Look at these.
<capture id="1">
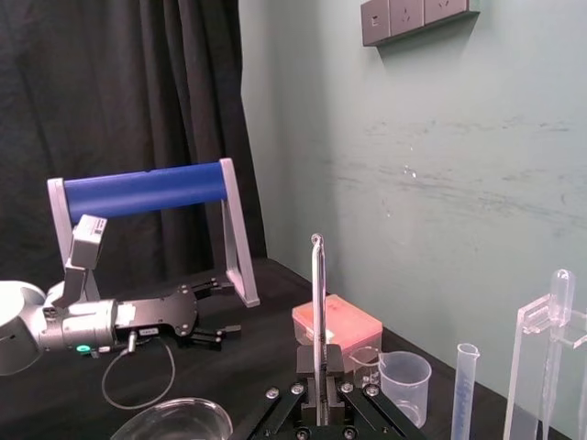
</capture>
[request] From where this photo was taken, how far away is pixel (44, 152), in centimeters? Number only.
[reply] 115.6
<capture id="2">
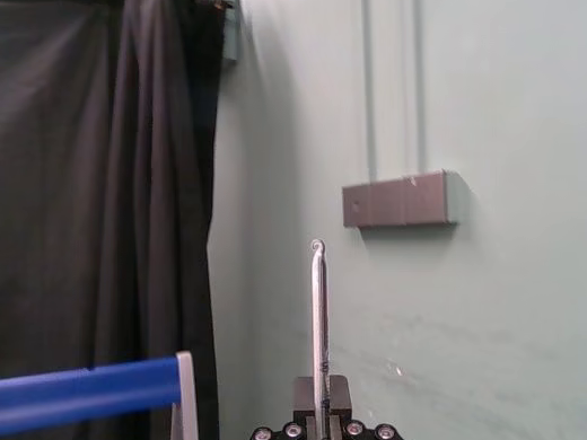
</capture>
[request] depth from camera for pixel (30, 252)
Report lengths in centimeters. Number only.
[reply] 122.0
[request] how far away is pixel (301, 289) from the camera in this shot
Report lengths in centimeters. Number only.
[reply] 114.7
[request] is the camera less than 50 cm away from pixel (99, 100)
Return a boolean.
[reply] false
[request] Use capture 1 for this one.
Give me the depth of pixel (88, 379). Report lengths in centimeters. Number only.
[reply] 52.8
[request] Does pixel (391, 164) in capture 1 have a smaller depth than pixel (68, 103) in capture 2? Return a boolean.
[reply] true
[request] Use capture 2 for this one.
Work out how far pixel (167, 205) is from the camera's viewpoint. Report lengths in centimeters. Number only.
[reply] 105.0
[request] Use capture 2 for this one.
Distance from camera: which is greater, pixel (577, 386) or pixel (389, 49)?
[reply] pixel (389, 49)
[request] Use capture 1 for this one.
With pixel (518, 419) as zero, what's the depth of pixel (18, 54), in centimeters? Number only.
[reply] 78.2
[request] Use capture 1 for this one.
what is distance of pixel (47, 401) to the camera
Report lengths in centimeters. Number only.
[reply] 48.9
